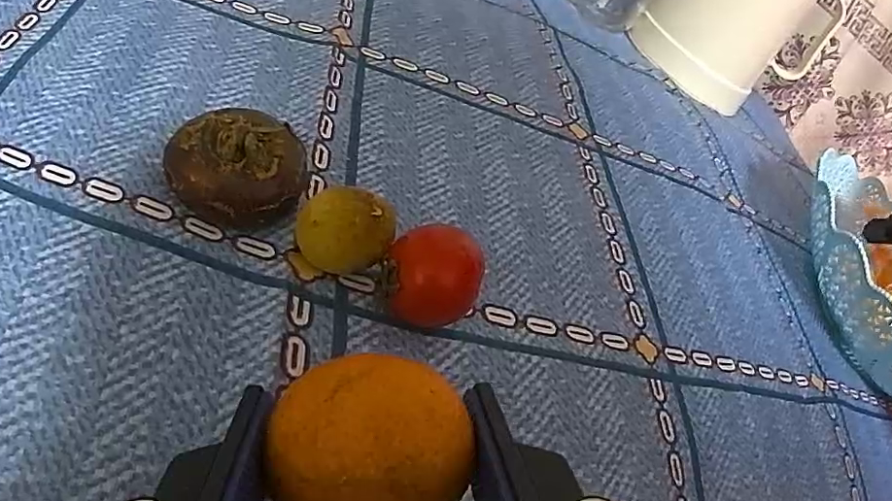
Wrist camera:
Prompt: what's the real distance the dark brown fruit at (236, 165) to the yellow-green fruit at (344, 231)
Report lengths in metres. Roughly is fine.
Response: 0.03 m

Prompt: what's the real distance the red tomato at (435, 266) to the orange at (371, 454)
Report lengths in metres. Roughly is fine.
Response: 0.07 m

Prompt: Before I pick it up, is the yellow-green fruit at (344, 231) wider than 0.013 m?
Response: yes

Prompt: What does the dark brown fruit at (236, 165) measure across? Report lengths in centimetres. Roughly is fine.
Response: 4 cm

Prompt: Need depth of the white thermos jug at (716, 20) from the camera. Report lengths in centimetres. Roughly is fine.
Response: 39 cm

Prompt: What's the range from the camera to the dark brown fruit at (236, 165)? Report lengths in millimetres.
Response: 161 mm

